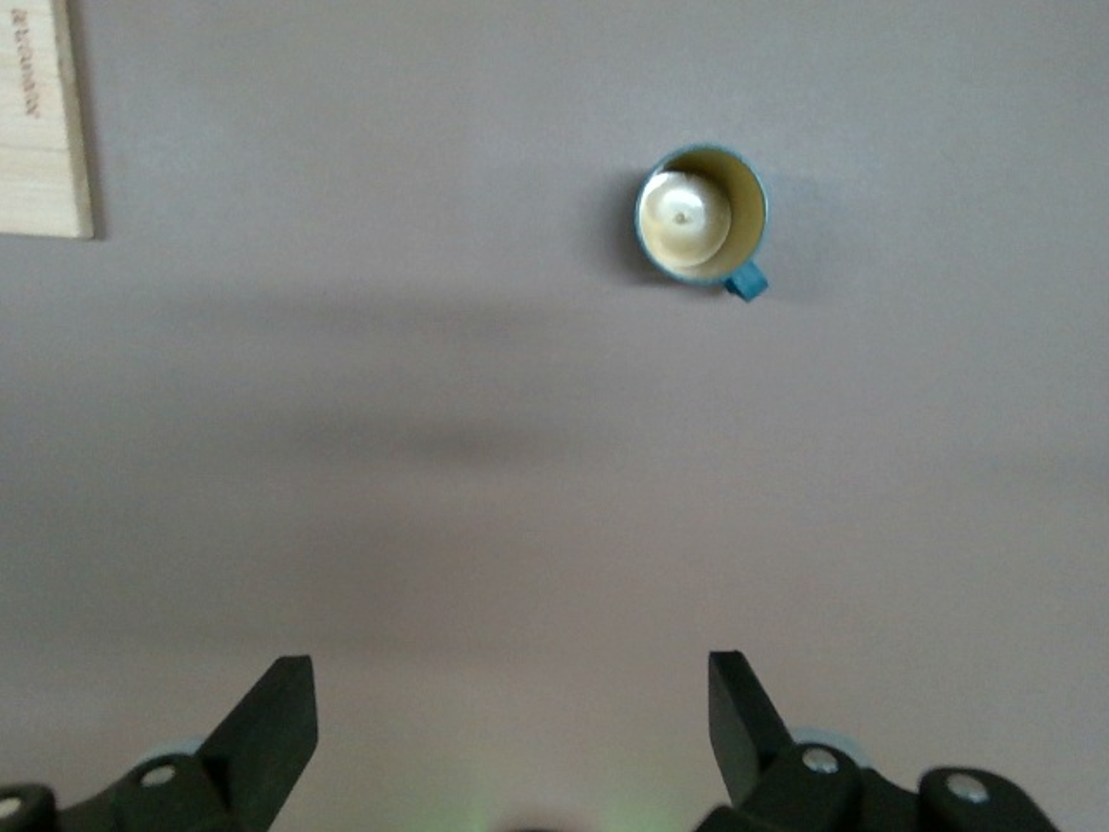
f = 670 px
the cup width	9.5cm
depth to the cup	50.0cm
